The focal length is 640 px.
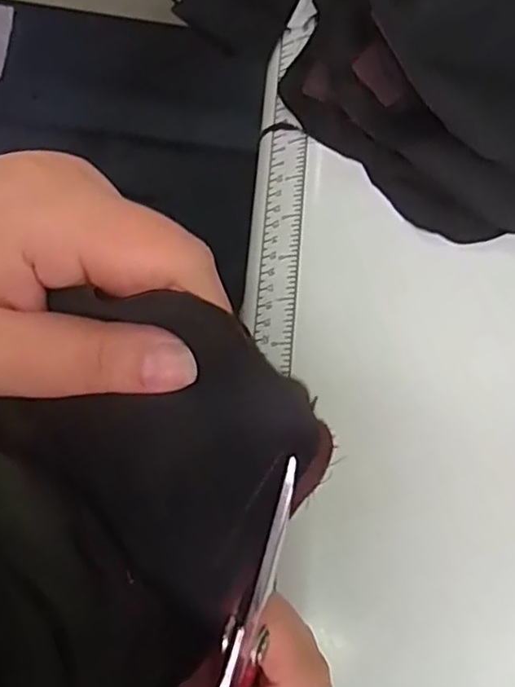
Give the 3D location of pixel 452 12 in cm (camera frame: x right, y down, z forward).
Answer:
(10.2, -17.6, 33.9)

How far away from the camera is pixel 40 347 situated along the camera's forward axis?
0.156m

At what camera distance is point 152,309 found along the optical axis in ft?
0.525

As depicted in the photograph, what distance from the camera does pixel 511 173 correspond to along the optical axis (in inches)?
14.25

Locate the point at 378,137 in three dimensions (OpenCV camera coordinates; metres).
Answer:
(0.066, -0.116, 0.357)

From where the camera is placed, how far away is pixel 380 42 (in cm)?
34.1

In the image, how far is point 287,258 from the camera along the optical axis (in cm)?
35.8

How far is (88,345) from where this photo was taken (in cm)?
15.7

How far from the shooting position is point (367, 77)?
1.151 ft

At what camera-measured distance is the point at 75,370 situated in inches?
6.23

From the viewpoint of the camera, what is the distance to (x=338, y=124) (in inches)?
14.49

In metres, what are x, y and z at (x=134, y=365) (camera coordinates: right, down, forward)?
(-0.031, 0.005, 0.160)

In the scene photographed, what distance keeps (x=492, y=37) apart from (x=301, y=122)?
11.1cm
